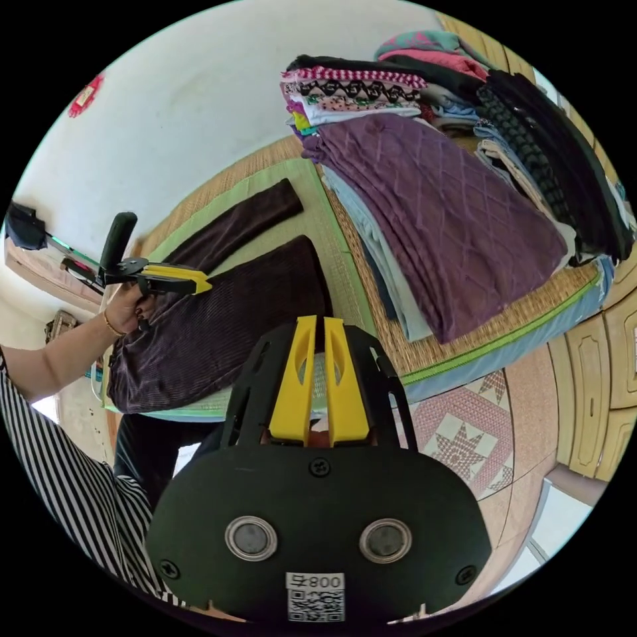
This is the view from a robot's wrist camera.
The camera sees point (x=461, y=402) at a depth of 741mm.
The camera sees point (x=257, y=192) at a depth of 493mm.
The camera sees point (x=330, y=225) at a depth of 362mm.
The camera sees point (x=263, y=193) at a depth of 466mm.
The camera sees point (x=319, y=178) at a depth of 420mm.
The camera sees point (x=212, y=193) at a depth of 628mm.
